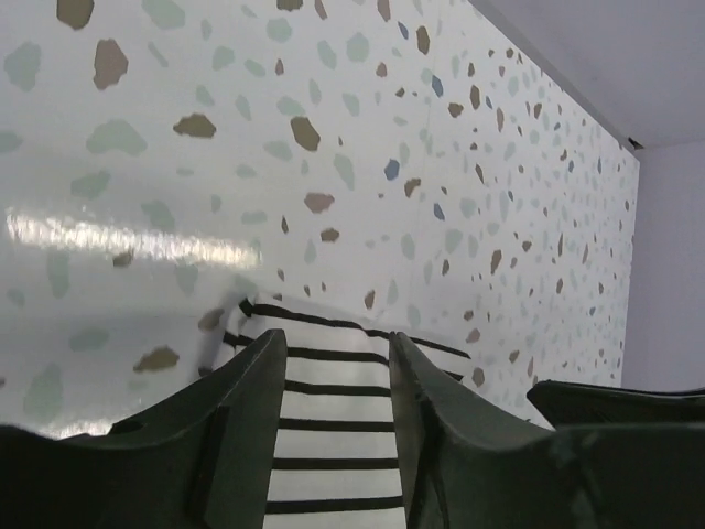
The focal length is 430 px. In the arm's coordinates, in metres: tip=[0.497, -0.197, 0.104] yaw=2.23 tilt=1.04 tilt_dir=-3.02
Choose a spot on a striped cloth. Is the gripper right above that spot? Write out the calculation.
Striped cloth: at (334, 478)
Where the gripper would land: (227, 315)
Offset right in the image ≈ 0.071 m
Offset up in the image ≈ -0.107 m
Image right, in the arm's axes = (cos(yaw), sin(yaw)) = (cos(2.23), sin(2.23)) = (-0.612, 0.790)
Image up, in the arm's axes = (-sin(yaw), cos(yaw)) = (-0.790, -0.612)
Move = offset right * image right + offset up * image up = 0.071 * (-0.612, 0.790) + (-0.107) * (-0.790, -0.612) = (0.041, 0.122) m
New position = tip + move = (0.497, -0.197) + (0.041, 0.122) = (0.538, -0.075) m
Distance to move = sqrt(0.041^2 + 0.122^2) = 0.129 m
Lined up (within 0.02 m)? 0.129 >= 0.02, so no
